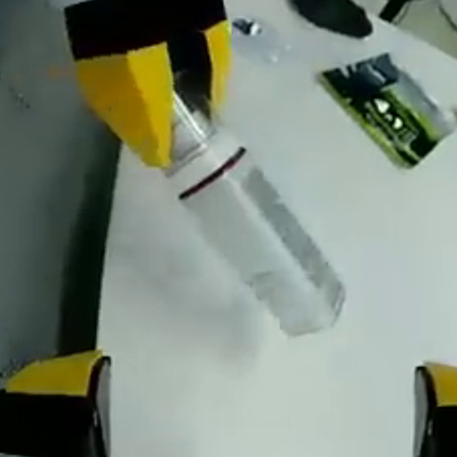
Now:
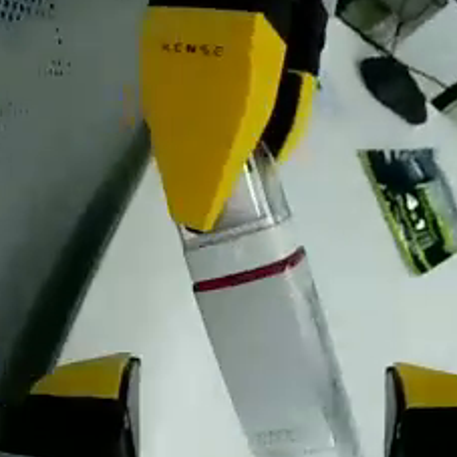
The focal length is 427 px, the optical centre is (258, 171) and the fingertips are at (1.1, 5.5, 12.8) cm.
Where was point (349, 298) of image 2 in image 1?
[349, 205]
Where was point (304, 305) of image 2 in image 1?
[243, 190]
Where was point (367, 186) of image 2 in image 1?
[333, 103]
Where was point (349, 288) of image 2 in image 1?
[346, 196]
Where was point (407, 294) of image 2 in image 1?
[405, 187]
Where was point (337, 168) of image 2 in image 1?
[301, 96]
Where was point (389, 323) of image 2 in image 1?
[395, 217]
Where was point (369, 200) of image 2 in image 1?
[340, 114]
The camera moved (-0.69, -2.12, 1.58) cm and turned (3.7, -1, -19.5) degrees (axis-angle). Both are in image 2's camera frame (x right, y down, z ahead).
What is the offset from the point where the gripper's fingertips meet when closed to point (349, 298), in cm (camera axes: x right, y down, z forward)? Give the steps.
In image 1: (349, 205)
Lens distortion: too large to triangulate
Estimated depth ≈ 26.6 cm
Right of the camera ≈ 6.0 cm
Down from the camera ≈ 8.3 cm
Offset = (right, down, depth) - fingertips = (6.0, 8.3, 26.6) - (1.1, 5.5, 12.8) = (4.9, 2.8, 13.8) cm
Between the fingers? no
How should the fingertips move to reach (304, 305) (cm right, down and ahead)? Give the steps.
In image 1: (243, 190)
Lens distortion: small
With the camera's turn undone = (243, 190) rotated by (-3.7, 1, 19.5) degrees = (240, 212)
Parallax in y = 212 - 305 = -93 px
Pixels from centre = 212 - 171 = 41 px
Depth = (focal length * move down - pixels from centre * move ahead) / parallax = (427 * (-2.12) - 41 * 1.58) / (-93) = (-905.24 - 64.78) / (-93) = -970.02 / (-93) = 10.4 cm
Right of the camera ≈ 1.2 cm
Down from the camera ≈ 3.4 cm
Offset = (right, down, depth) - fingertips = (1.2, 3.4, 10.4) - (1.1, 5.5, 12.8) = (0.1, -2.1, -2.4) cm
Between the fingers? no
